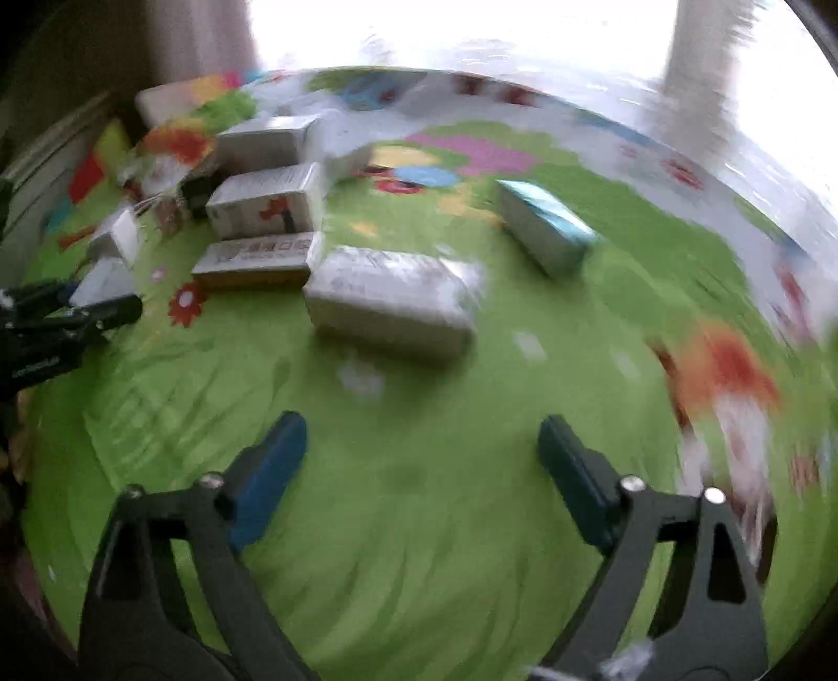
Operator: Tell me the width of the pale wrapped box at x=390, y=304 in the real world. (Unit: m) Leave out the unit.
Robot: 0.041
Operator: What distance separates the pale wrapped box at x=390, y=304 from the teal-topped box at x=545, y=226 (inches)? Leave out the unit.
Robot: 3.8
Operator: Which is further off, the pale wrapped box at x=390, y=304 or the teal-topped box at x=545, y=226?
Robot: teal-topped box
